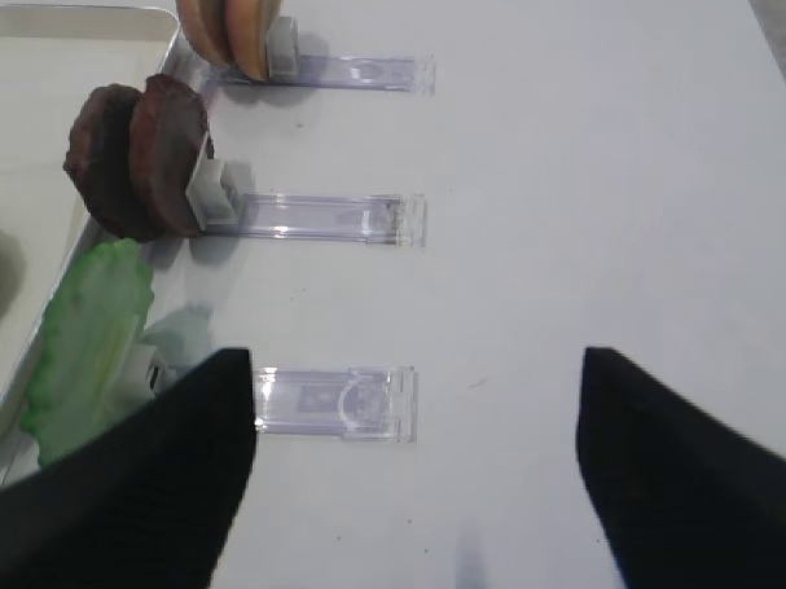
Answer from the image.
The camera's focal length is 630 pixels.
**Question:** If the gripper moves 10 centimeters in the direction it points, is it still short of the outer patty at (168, 128), or not? Reply YES or NO.
**Answer:** YES

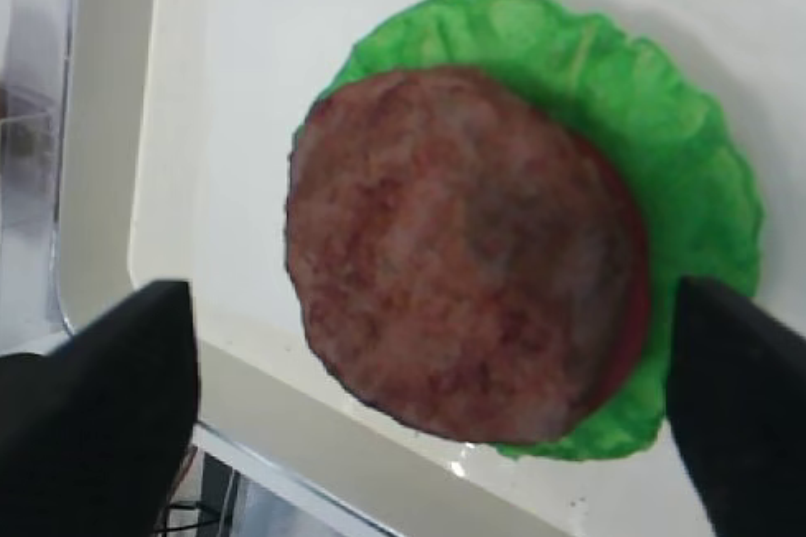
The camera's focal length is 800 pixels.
**Question:** If the gripper moves 2 centimeters in the direction it points, is it still short of the outer patty at (460, 249), or not? Reply YES or NO.
**Answer:** YES

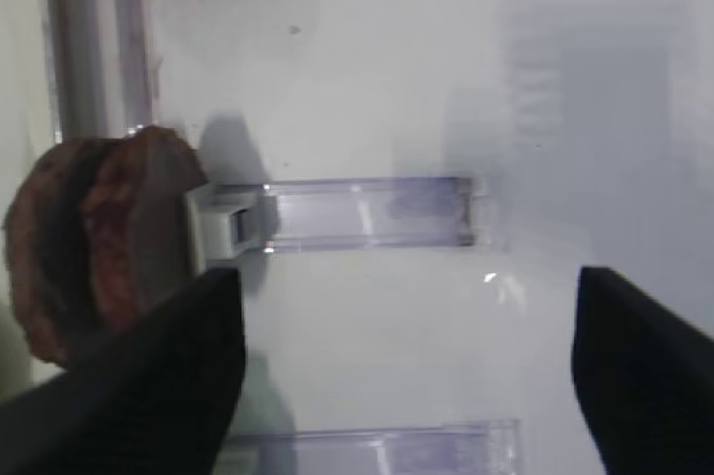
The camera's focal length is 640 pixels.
**Question:** If the gripper moves 20 centimeters in the direction it points, is it still short of the outer patty at (46, 253), or not? Reply YES or NO.
**Answer:** NO

